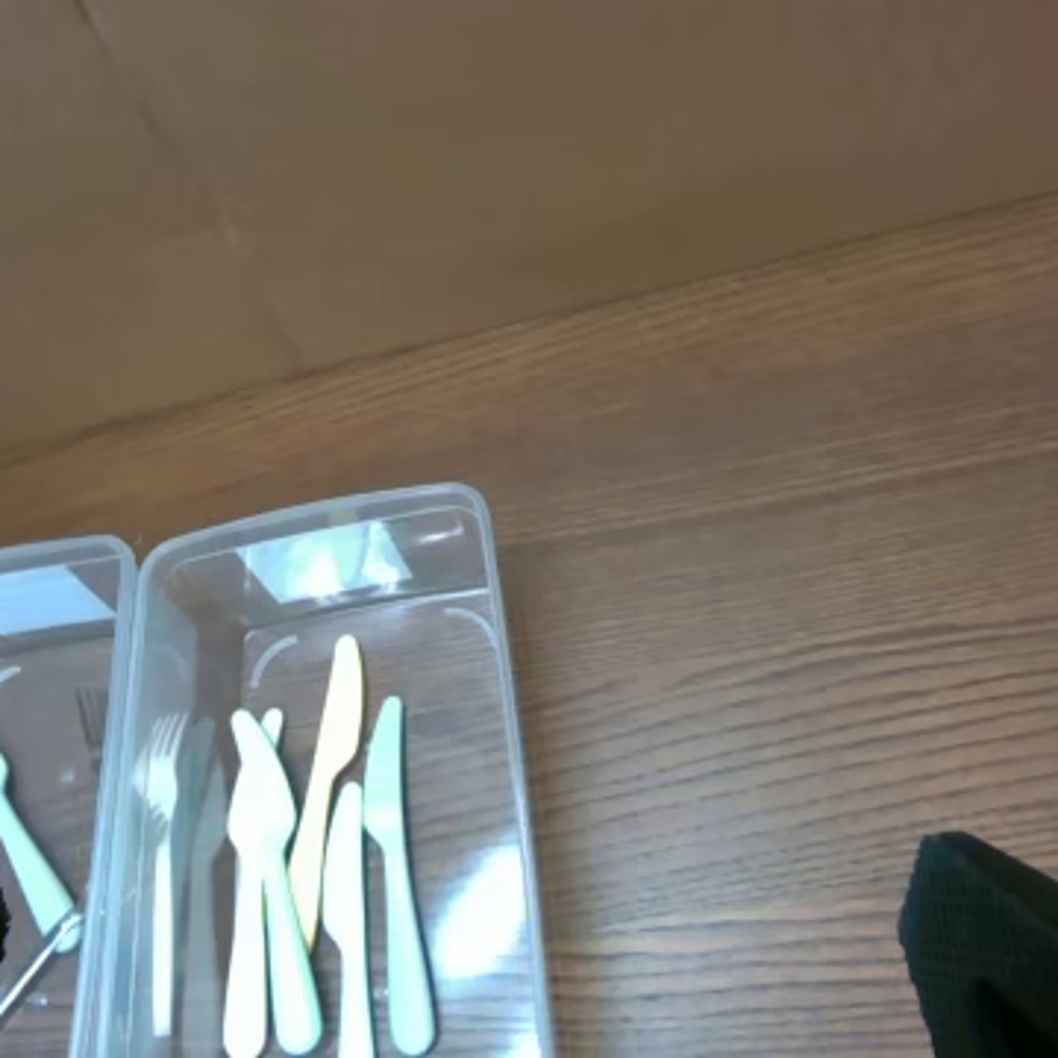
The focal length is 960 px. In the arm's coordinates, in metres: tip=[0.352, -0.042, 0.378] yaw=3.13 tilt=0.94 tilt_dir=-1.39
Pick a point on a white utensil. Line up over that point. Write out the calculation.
White utensil: pixel (407, 974)
Where the gripper would land: (652, 1000)
Error right in the image ~ -0.113 m
Error up in the image ~ 0.011 m
Image right, in the arm's axes = (cos(yaw), sin(yaw)) = (cos(3.13), sin(3.13)) = (-1.000, 0.012)
Image up, in the arm's axes = (-sin(yaw), cos(yaw)) = (-0.012, -1.000)
Move = error right * image right + error up * image up = -0.113 * (-1.000, 0.012) + 0.011 * (-0.012, -1.000) = (0.113, -0.012) m
Target = tip + move = (0.352, -0.042) + (0.113, -0.012) = (0.465, -0.054) m
Distance to move = sqrt(0.113**2 + (-0.012)**2) = 0.114 m
Lined up already (within 0.02 m)? 0.114 >= 0.02, so no
